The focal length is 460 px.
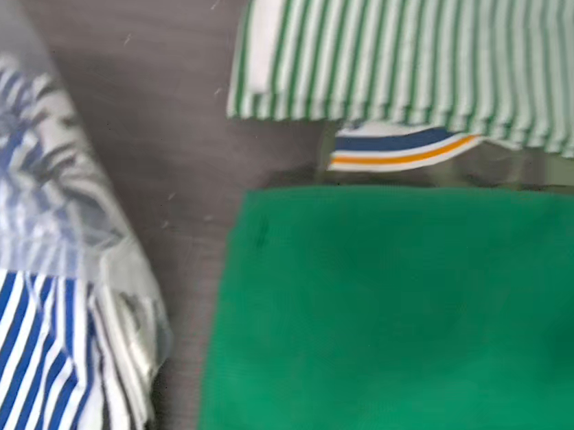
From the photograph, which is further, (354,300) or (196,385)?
(196,385)

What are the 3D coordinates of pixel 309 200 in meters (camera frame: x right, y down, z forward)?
(0.010, -0.006, 0.200)

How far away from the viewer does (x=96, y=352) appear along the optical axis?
8.20 inches

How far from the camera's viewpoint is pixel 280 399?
0.591 ft

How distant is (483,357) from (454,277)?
0.032 m

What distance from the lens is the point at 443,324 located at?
0.183 metres

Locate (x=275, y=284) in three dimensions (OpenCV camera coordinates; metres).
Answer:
(-0.004, 0.027, 0.192)

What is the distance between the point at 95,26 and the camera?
24.9cm

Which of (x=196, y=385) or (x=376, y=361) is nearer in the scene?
(x=376, y=361)

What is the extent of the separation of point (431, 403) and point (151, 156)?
0.171 m

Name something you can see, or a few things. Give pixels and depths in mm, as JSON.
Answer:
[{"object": "plain green garment", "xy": [424, 343], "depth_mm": 182}]

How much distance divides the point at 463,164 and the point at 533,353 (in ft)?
0.269

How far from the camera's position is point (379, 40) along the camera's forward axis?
8.39 inches

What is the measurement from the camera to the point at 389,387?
0.585 feet

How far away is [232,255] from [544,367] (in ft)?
0.443

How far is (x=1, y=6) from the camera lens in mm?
248

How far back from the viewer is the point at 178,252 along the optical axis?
23.5 cm
